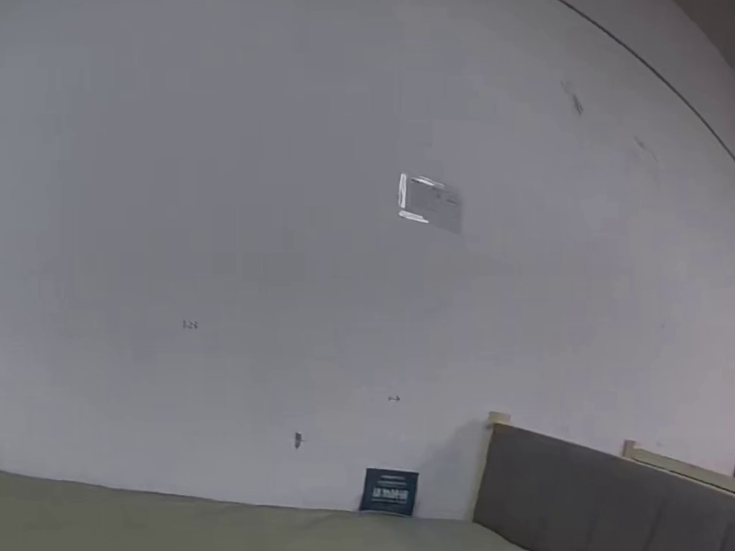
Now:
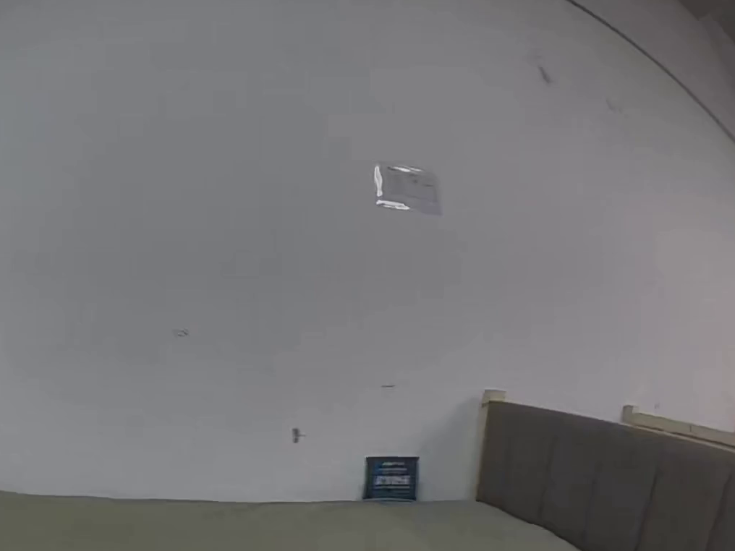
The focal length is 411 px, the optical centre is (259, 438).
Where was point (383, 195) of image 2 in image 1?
[406, 206]
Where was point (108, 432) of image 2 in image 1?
[108, 420]
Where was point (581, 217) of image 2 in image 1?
[599, 248]
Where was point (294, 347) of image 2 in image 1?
[303, 351]
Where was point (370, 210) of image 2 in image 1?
[388, 222]
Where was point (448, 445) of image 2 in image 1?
[449, 464]
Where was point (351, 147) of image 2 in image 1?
[379, 156]
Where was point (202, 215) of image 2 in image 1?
[223, 210]
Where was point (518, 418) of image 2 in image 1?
[521, 443]
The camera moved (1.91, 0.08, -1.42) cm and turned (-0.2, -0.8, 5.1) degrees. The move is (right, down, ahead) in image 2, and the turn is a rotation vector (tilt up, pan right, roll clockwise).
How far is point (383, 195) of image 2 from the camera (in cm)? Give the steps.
Match in image 1: (406, 206)
Lens distortion: too large to triangulate
Depth by eye ≈ 107.9 cm
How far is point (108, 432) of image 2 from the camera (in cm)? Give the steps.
Match in image 1: (108, 420)
Lens distortion: small
Corrected for the turn = (108, 420) rotated by (0.2, 0.8, -5.1) degrees = (113, 432)
Shift in x = 113 - 108 = 5 px, too small to triangulate
Depth by eye ≈ 112.8 cm
